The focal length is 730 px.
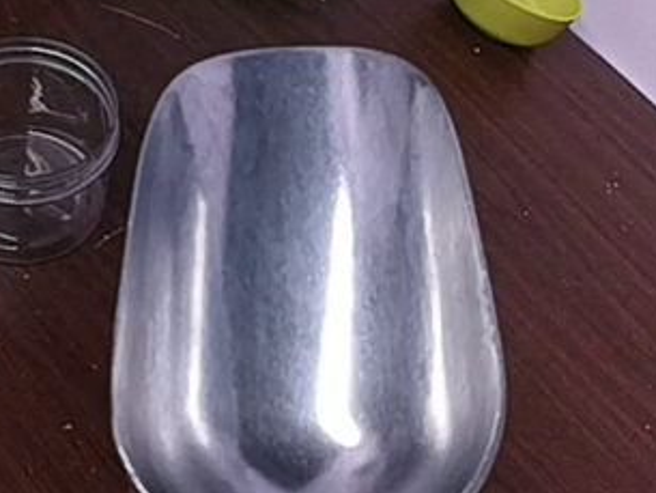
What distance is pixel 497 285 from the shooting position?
0.397 m

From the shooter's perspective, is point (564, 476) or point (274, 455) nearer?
point (274, 455)

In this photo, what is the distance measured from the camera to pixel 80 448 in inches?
10.70

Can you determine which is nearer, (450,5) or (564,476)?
(564,476)

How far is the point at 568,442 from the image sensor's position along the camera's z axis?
0.352m

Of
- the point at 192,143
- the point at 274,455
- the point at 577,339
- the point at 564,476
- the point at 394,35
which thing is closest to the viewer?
the point at 274,455

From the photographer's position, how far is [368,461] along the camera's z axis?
11.6cm

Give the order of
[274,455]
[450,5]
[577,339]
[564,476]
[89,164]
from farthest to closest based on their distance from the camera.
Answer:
[450,5] > [577,339] > [564,476] > [89,164] > [274,455]

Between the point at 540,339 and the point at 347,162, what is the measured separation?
0.274 m

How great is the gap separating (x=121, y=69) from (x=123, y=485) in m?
0.234

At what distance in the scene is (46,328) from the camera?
11.62 inches

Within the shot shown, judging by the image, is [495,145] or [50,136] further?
[495,145]

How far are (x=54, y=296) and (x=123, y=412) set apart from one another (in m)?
0.220

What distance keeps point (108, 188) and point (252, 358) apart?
24.7cm

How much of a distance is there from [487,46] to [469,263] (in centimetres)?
44.6

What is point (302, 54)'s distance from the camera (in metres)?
0.156

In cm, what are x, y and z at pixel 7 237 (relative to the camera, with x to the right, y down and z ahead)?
(-13.8, -0.3, 29.3)

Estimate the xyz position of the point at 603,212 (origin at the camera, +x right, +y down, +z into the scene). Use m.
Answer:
(0.186, -0.022, 0.469)

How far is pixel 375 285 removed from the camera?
0.437 feet

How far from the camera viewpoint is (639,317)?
1.391ft

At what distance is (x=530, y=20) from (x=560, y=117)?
7.4 centimetres

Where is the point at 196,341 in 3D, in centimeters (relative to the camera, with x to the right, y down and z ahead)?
(-2.2, 1.6, 12.2)

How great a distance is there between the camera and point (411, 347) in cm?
12.6
